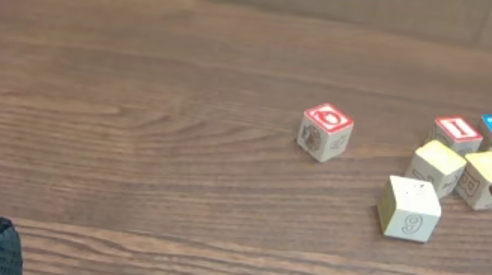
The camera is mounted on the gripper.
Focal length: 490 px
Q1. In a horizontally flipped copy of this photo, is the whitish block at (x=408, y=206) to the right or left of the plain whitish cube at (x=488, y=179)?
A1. right

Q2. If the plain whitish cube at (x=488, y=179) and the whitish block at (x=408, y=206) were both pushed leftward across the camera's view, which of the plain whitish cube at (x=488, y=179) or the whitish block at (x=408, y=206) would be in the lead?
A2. the whitish block

